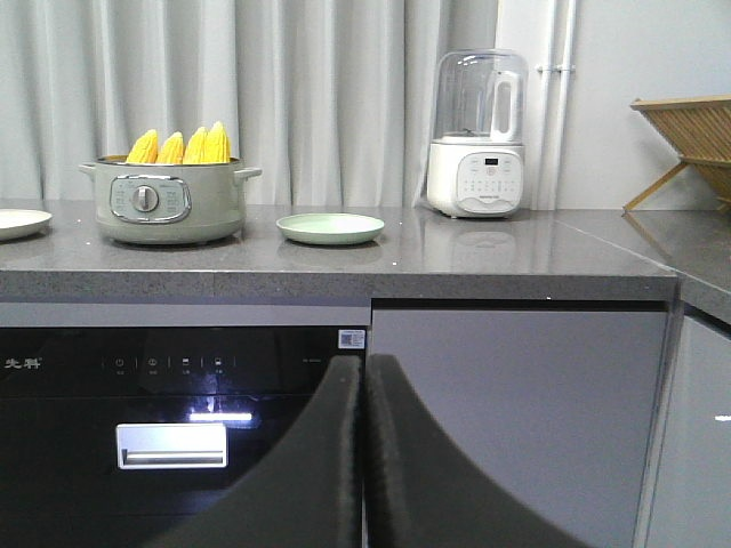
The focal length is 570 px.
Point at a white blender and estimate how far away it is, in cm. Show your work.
Pixel: (475, 148)
Edge pixels: (433, 131), (521, 134)
Size in pixels = √((521 − 433)² + (134 − 131)²) = 88 px
Physical size ≈ 20.0 cm
Distance = focal length × physical size ÷ size in pixels = 570 × 20.0 ÷ 88 = 129.5 cm
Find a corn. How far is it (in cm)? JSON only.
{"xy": [143, 153], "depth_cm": 101.7}
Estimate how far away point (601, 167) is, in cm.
148.0
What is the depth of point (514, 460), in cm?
92.2
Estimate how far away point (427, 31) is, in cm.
134.4
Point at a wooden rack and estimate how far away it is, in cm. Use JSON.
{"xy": [693, 125], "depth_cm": 123.9}
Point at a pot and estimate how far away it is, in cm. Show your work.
Pixel: (149, 202)
Edge pixels: (167, 243), (170, 164)
Size in pixels = √((170 − 167)² + (243 − 164)²) = 79 px
Physical size ≈ 12.8 cm
Distance = focal length × physical size ÷ size in pixels = 570 × 12.8 ÷ 79 = 92.4 cm
